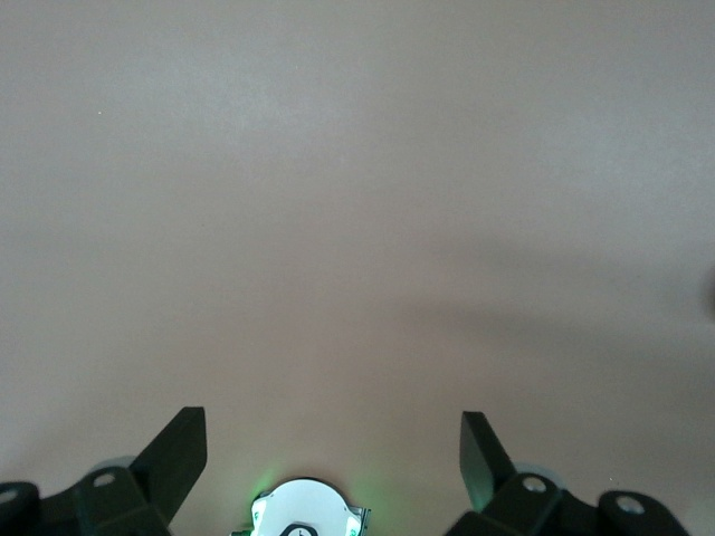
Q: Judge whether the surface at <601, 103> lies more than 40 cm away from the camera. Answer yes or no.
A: yes
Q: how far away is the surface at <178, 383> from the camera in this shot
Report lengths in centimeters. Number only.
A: 69.4
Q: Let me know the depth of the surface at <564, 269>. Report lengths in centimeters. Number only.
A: 62.6
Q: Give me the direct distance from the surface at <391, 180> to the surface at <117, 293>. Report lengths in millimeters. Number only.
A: 452
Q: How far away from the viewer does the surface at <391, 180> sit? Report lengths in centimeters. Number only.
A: 60.9
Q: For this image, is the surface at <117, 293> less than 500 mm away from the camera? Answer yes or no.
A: no
